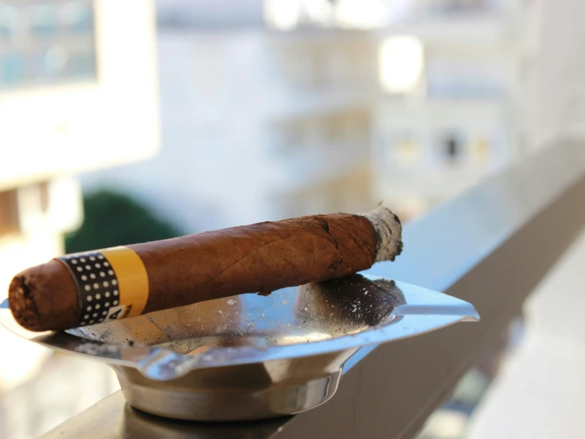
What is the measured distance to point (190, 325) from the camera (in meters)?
0.32

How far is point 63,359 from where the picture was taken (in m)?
3.85

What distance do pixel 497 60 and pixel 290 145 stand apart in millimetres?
1925

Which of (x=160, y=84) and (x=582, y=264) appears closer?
(x=582, y=264)

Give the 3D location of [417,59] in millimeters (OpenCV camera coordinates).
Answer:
(1116, -1432, 6922)

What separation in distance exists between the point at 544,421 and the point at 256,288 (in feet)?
2.63

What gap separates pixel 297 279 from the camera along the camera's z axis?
0.32 meters

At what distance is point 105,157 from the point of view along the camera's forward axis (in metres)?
3.61

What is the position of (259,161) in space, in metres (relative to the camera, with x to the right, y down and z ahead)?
(-0.29, -0.51, 6.80)

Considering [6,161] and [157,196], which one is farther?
[157,196]

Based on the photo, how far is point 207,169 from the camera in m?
7.24

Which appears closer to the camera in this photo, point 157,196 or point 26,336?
point 26,336

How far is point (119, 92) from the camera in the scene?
366 cm

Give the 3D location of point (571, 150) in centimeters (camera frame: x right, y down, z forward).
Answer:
(38, -9, 105)

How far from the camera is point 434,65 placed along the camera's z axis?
6839 millimetres

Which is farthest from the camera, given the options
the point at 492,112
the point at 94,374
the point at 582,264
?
the point at 492,112

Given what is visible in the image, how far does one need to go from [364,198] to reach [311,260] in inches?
318

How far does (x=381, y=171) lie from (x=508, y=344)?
11.1ft

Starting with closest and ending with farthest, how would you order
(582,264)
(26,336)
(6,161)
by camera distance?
(26,336) → (582,264) → (6,161)

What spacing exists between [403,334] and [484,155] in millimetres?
6646

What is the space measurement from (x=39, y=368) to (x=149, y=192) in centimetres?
384

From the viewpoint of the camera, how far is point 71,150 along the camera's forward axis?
132 inches

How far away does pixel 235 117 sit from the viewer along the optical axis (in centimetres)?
688
